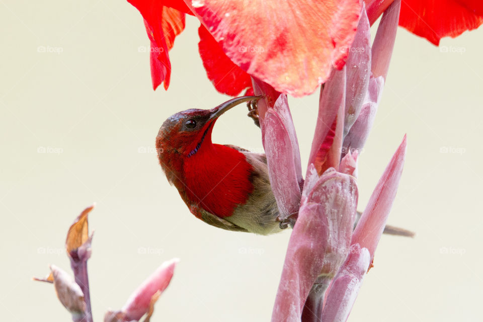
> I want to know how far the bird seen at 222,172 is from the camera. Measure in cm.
About 26.6 centimetres
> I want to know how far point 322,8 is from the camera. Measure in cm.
About 16.8 centimetres
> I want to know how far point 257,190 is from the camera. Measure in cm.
About 28.4 centimetres
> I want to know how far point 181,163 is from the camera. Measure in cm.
About 26.6 centimetres
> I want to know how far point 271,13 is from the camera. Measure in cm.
About 16.7 centimetres
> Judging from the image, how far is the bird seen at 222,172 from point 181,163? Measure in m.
About 0.015 metres
